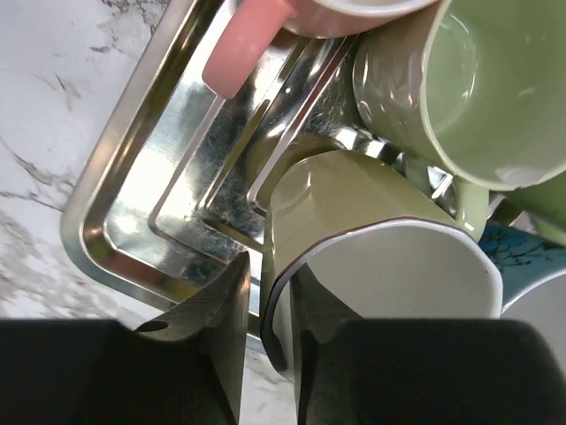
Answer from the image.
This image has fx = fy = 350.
The camera sees the pale yellow-green mug at (x=354, y=204) at a depth of 11 cm.
From the camera, point (x=91, y=134) is more distant than point (x=236, y=297) by 7 cm.
The z-distance from the camera to point (x=320, y=386) is 6 cm.
Measured point to point, the pale yellow-green mug at (x=354, y=204) and point (x=320, y=386) are 7 cm apart.
